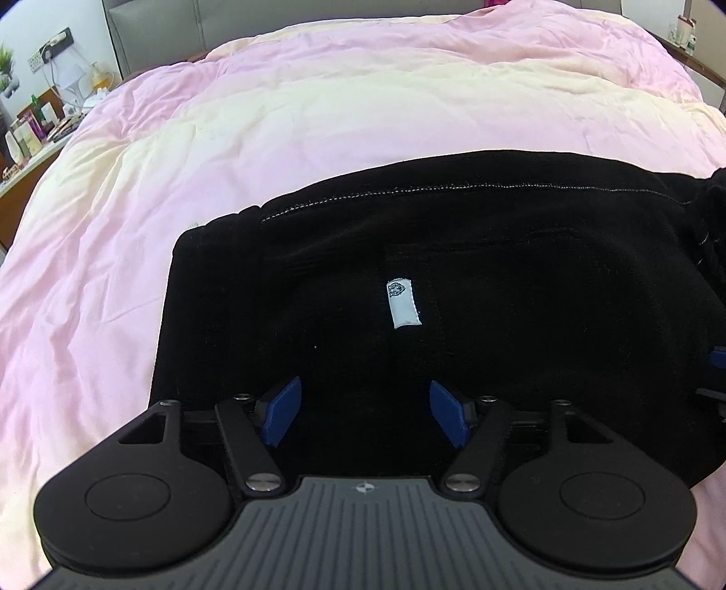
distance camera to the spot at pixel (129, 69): 0.684 m.
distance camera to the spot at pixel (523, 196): 0.207 m.
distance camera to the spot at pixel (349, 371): 0.146 m.
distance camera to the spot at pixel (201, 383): 0.133 m.
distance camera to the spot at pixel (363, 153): 0.300 m.
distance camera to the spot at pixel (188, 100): 0.442 m.
